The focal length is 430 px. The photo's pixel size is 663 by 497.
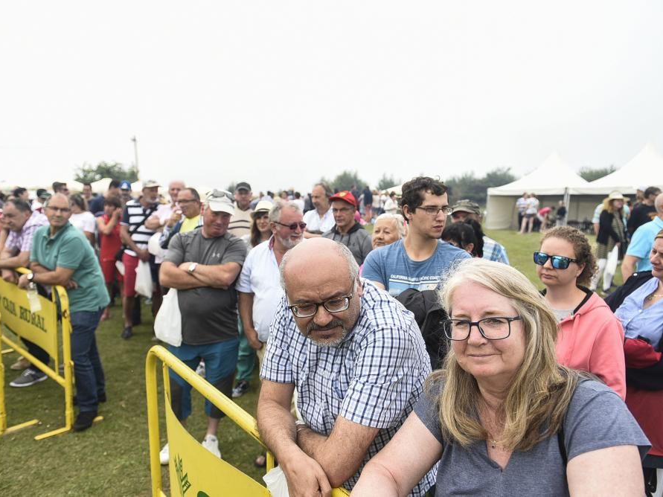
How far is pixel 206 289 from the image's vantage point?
3589mm

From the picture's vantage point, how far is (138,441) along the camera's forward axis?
385cm

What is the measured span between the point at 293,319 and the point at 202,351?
78.0 inches

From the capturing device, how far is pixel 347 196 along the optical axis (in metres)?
4.78

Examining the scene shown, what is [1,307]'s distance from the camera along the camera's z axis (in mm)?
4990

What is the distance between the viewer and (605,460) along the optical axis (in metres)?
1.13

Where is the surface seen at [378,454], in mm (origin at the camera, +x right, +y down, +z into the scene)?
(160, 704, 1453)

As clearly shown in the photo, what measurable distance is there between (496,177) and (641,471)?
243 ft

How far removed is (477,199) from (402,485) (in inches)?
2402

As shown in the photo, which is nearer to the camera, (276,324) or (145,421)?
(276,324)

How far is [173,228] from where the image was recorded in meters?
5.63

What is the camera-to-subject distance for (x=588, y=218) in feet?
81.8

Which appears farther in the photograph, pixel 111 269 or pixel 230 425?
pixel 111 269

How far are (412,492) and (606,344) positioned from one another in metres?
1.18

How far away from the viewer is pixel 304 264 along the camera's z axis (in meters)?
1.64

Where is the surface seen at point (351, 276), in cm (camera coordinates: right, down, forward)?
(8, 11, 166)

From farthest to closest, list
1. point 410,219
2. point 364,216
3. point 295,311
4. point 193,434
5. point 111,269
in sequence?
1. point 364,216
2. point 111,269
3. point 193,434
4. point 410,219
5. point 295,311

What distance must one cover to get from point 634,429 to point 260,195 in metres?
19.2

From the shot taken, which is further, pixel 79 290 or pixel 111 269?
pixel 111 269

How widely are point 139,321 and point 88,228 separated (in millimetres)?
1833

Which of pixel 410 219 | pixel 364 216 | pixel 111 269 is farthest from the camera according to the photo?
pixel 364 216

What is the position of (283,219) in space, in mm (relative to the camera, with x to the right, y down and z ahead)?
(-397, -245, 3564)

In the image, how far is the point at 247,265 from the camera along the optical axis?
371cm
